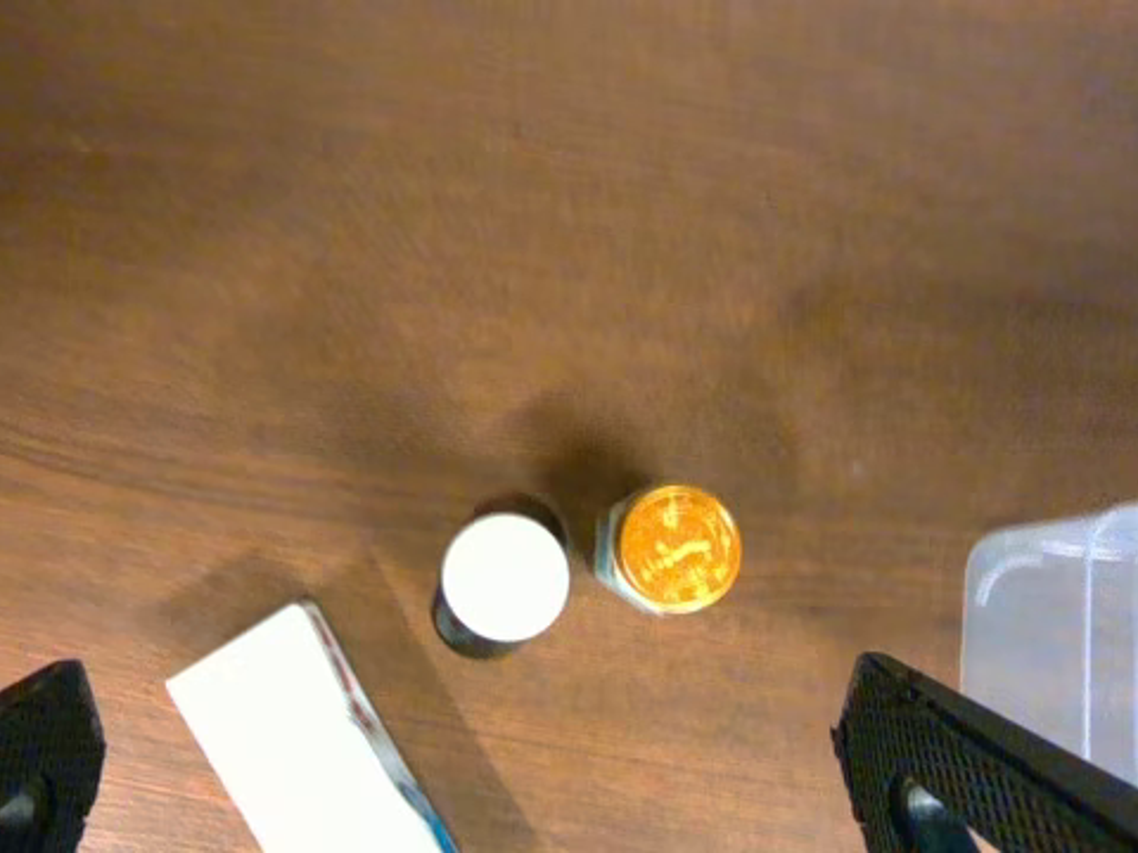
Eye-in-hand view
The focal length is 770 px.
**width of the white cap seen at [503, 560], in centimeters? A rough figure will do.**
3

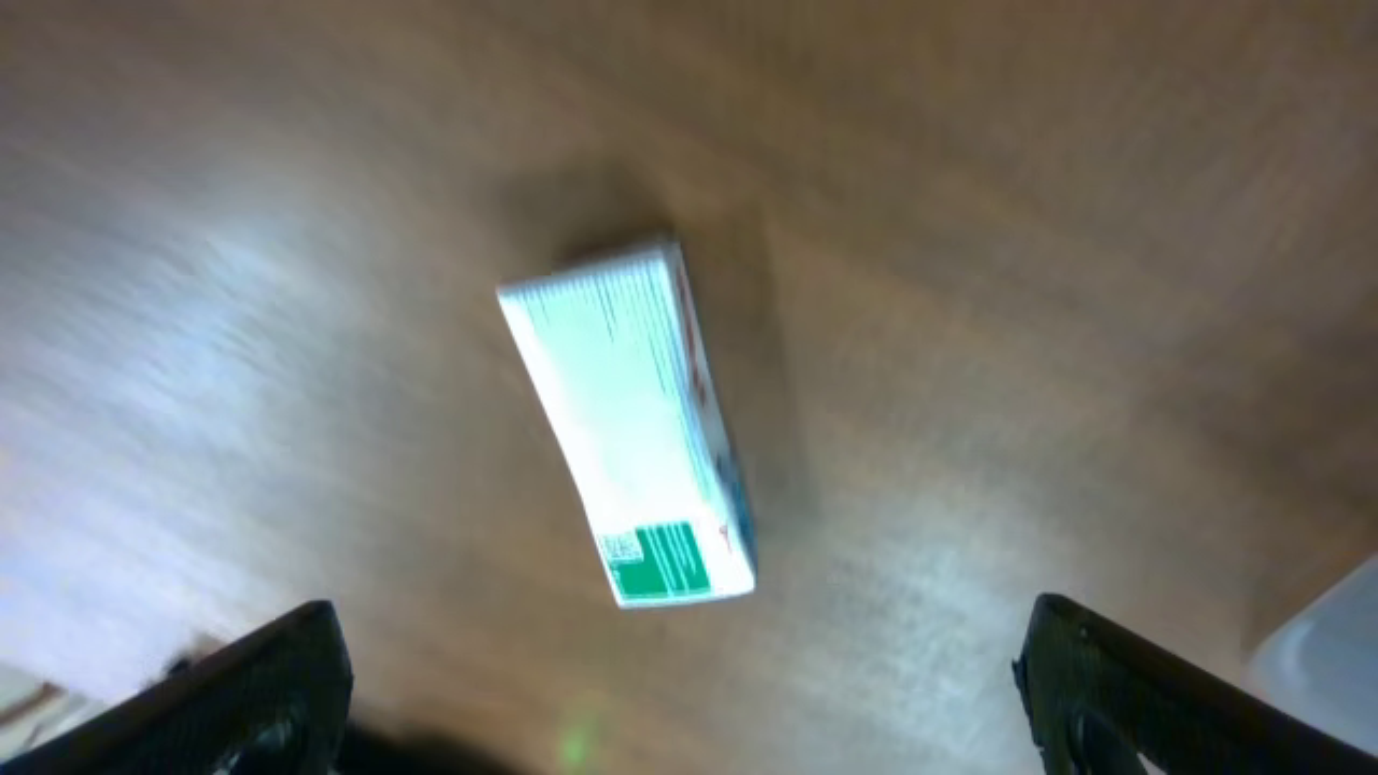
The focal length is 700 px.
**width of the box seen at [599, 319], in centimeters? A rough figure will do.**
5

